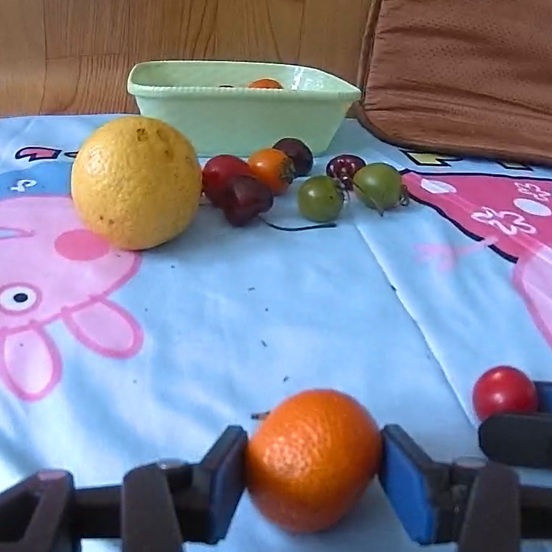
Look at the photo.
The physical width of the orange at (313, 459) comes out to 39 mm.
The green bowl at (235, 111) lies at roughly 347 mm from the camera.
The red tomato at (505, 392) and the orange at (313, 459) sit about 82 mm from each other.
